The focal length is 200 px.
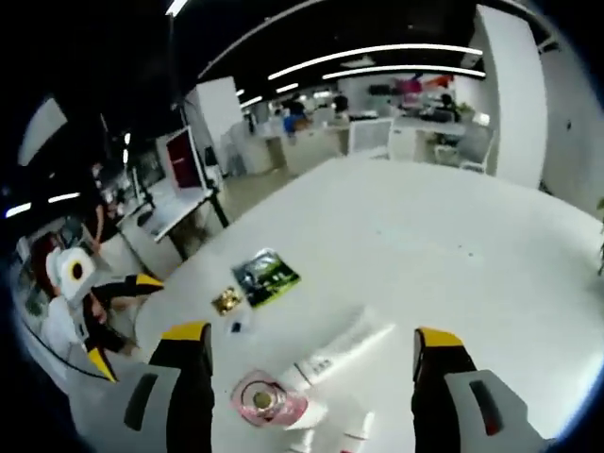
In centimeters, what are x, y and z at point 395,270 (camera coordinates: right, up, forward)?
(15.9, -6.7, 36.6)

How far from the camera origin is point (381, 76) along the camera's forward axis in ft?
9.894

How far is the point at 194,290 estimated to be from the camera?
431 millimetres

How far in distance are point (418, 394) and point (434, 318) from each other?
0.258m

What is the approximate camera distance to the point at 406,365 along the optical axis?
219mm

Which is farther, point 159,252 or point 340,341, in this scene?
point 159,252

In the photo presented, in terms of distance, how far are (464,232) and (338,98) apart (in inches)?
175.19

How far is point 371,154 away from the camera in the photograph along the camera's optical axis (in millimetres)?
1661

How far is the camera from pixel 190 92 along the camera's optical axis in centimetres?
285.5

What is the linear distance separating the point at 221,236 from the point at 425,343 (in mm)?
649

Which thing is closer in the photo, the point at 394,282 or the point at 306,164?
the point at 394,282

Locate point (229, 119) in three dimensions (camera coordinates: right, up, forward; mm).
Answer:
(-1851, 2560, 3550)

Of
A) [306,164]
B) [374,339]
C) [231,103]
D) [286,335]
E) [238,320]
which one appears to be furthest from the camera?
[231,103]

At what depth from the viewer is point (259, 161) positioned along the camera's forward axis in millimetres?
3502

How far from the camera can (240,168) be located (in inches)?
148.60

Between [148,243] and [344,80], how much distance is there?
179.37 inches

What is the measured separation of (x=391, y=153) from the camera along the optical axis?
68.47 inches
